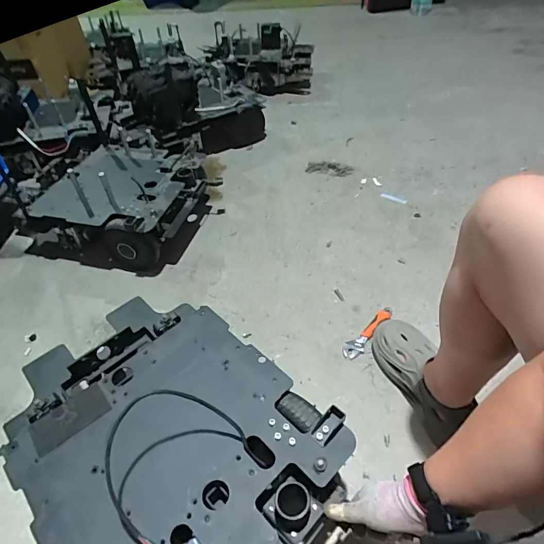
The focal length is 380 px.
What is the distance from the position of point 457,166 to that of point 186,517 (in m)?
1.377

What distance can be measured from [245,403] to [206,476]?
12.7 centimetres

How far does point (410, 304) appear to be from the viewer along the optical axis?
100.9 centimetres

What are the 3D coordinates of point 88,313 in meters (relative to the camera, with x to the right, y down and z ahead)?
(-0.487, 0.110, 1.020)

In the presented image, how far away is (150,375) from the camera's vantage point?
699 mm

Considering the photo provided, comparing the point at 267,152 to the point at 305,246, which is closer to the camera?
the point at 305,246

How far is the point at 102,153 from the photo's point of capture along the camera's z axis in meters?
1.229

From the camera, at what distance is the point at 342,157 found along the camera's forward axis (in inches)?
56.96

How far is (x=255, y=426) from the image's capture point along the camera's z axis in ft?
2.068

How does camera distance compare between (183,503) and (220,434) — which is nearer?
(183,503)

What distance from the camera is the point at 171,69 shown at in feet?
4.007

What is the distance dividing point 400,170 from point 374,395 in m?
0.871

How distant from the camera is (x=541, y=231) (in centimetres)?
41.1

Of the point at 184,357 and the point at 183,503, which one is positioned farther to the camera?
the point at 184,357

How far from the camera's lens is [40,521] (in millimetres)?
546

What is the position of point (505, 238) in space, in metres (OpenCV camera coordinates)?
(0.264, -0.038, 0.435)

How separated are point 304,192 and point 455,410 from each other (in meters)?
0.846

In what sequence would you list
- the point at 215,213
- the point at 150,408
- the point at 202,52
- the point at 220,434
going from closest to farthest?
the point at 220,434 < the point at 150,408 < the point at 215,213 < the point at 202,52

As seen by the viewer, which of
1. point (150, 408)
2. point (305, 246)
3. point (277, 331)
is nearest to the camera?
point (150, 408)

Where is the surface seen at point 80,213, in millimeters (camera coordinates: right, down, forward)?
(-515, -159, 1033)

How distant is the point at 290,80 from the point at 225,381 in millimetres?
1433

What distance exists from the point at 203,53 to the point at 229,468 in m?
1.693

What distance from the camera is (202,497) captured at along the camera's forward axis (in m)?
0.567
